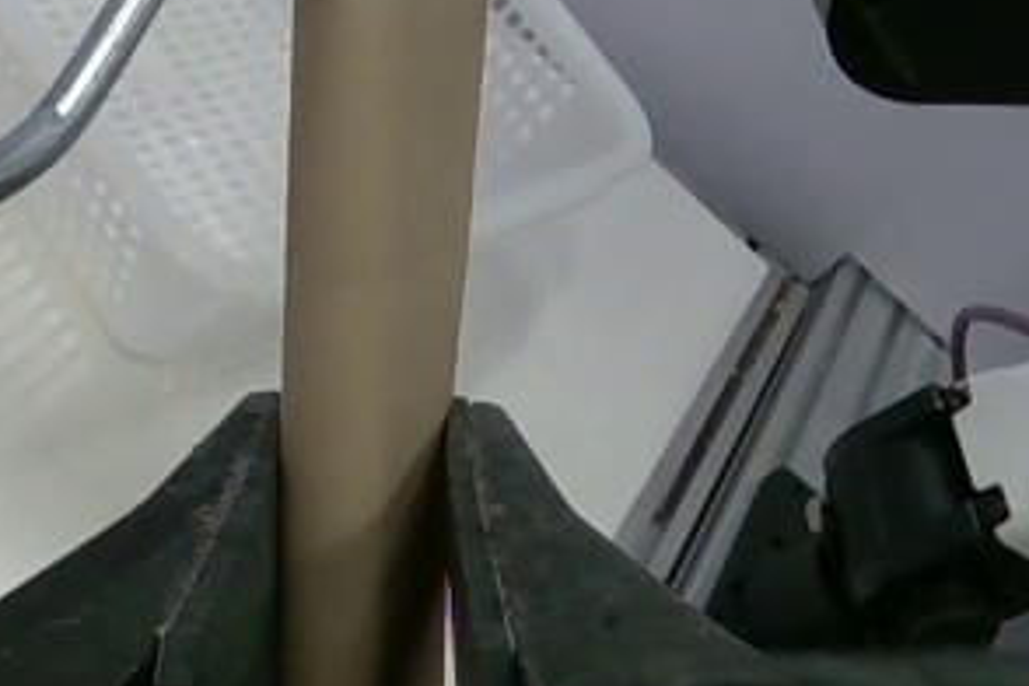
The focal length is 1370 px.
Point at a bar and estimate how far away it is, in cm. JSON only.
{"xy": [365, 113], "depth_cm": 12.2}
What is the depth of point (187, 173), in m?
0.58
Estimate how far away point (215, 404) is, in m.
0.52
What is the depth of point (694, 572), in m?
0.60
